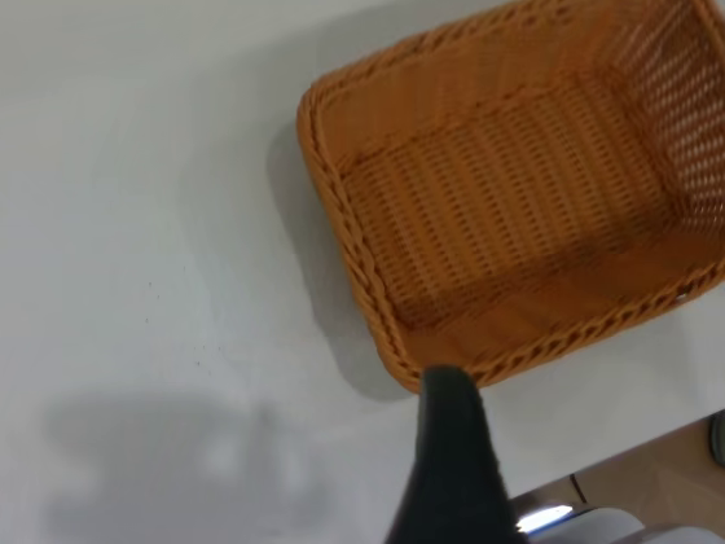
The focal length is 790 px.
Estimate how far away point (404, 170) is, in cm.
54.7
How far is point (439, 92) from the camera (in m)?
0.528
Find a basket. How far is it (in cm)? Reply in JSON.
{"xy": [505, 181], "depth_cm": 55.7}
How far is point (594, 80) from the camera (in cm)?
58.6
